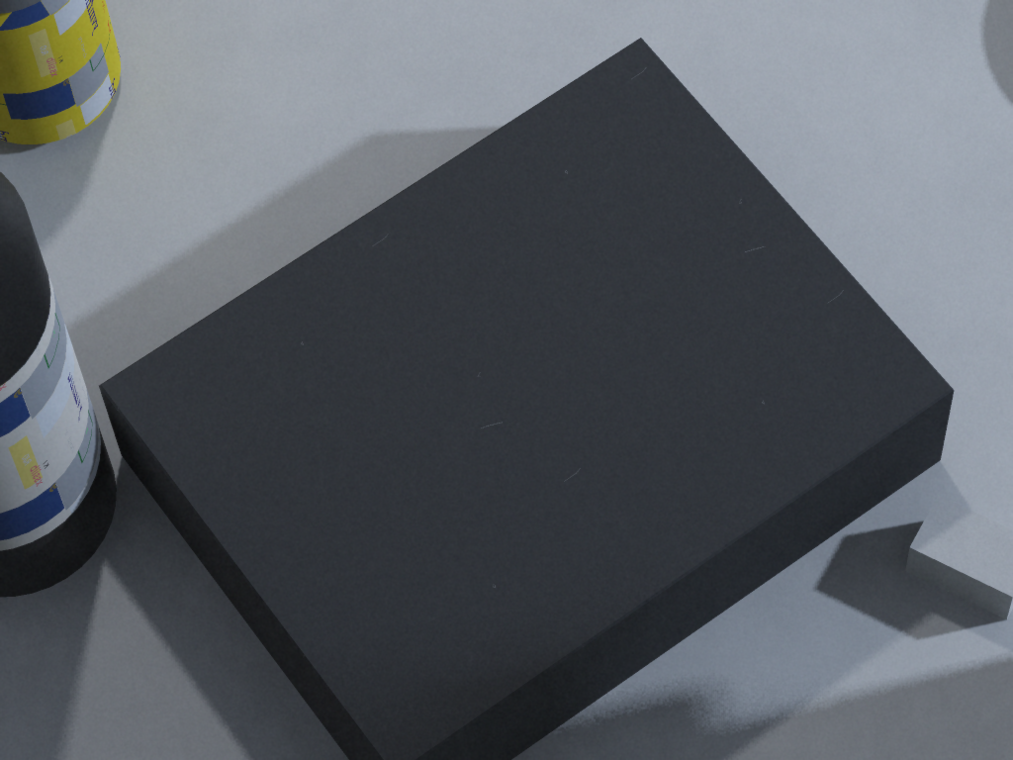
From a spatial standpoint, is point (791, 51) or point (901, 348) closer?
point (901, 348)

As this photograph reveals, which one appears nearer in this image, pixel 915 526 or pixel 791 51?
pixel 915 526

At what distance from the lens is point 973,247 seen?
122.6 cm

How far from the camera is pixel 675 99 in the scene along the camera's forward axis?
3.907 feet

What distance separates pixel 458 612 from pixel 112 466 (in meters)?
0.159

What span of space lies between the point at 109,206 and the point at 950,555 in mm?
341

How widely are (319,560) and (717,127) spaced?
0.707 feet

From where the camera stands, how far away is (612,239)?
3.827 feet

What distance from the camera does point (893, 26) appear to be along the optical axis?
127.0 cm

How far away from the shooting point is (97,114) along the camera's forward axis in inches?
49.40

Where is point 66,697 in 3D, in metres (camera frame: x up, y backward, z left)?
(-0.110, -1.160, 0.153)

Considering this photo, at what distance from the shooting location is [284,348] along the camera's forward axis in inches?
45.35

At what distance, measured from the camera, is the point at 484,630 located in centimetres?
110.3

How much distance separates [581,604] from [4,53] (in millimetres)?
294

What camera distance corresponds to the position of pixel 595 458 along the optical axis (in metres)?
1.129

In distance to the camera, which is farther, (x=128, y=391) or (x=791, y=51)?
(x=791, y=51)

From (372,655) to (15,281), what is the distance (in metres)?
0.180

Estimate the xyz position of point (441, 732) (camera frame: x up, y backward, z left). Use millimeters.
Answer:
(-115, -1087, 21)

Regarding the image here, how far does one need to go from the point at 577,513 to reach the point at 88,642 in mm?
183

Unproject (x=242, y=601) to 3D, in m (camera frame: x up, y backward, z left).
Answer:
(-0.076, -1.146, 0.091)

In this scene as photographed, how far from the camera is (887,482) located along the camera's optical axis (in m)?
1.169
